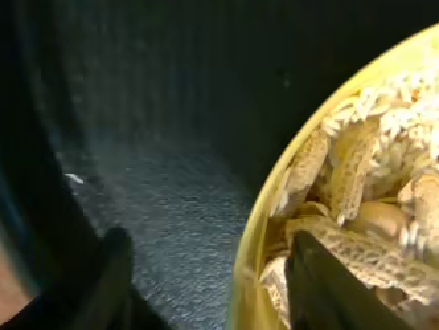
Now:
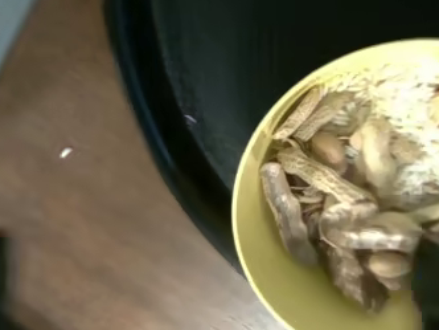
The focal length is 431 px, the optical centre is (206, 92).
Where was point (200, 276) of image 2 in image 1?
out of view
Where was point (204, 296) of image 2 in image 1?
out of view
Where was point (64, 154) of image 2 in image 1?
out of view
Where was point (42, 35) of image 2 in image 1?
out of view
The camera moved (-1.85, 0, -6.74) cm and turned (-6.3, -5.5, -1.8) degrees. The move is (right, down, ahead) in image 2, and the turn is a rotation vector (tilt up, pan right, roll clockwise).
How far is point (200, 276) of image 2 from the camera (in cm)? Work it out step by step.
In image 1: out of view, so can't triangulate
Estimated depth ~ 21.7 cm
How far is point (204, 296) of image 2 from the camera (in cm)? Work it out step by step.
In image 1: out of view, so can't triangulate
Estimated depth ~ 21.9 cm
